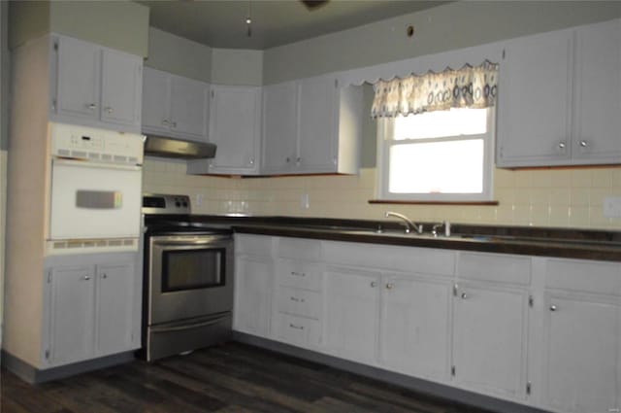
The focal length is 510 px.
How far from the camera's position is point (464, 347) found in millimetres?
2916

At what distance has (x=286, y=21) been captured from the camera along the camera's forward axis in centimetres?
396

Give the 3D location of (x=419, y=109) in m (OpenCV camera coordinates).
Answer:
(0.81, -0.72, 3.79)

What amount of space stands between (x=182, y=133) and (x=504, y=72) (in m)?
2.61

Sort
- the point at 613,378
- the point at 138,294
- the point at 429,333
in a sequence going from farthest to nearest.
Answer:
the point at 138,294
the point at 429,333
the point at 613,378

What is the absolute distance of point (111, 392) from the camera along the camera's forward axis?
3037 millimetres

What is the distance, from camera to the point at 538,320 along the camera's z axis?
8.77 feet

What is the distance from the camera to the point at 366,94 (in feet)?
14.0

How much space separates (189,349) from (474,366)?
2078 millimetres

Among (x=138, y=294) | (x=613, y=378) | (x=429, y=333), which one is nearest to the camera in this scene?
(x=613, y=378)

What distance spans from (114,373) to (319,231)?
1661mm

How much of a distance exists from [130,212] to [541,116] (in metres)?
2.76

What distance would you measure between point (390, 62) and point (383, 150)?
2.35 feet

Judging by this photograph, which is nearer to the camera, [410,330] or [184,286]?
[410,330]

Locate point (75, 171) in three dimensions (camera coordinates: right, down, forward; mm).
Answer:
(-1504, -223, 3266)

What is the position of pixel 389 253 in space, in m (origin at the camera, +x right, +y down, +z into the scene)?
(0.50, 0.30, 3.24)

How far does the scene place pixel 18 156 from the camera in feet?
11.3

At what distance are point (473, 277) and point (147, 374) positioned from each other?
217cm

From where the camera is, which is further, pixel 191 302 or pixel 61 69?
pixel 191 302

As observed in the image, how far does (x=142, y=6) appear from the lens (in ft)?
12.0

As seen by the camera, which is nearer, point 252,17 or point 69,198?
point 69,198

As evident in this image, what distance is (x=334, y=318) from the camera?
353 centimetres

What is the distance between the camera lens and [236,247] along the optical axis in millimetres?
4172
